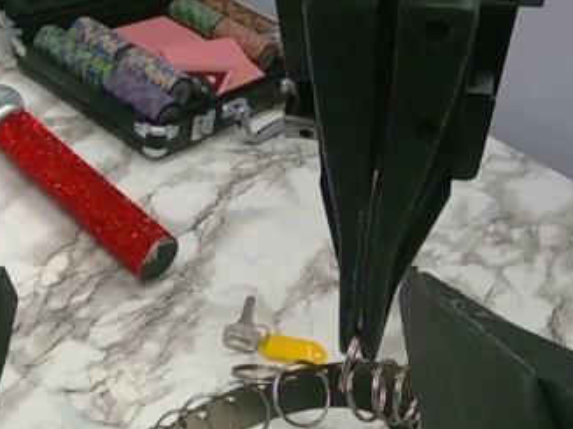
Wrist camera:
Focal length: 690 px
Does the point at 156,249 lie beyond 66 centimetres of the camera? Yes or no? no
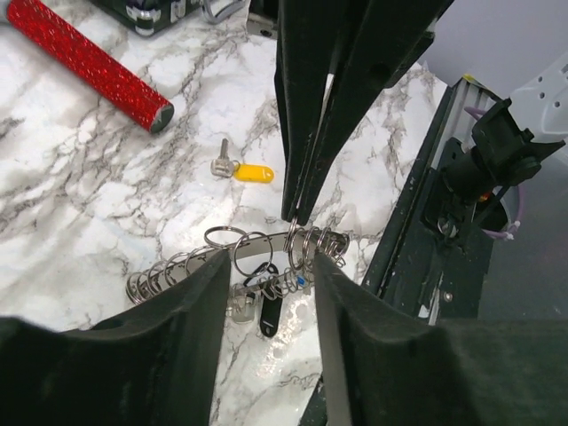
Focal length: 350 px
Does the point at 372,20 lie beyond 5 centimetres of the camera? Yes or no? yes
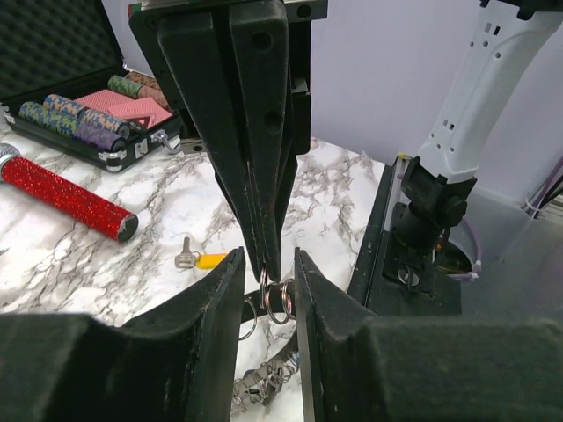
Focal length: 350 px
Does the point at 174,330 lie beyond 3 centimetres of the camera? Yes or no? yes
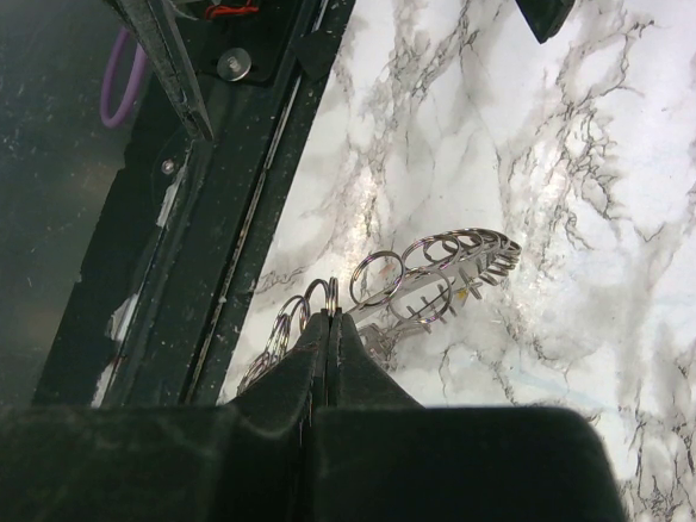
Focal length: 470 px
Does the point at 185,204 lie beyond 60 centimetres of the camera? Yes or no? no
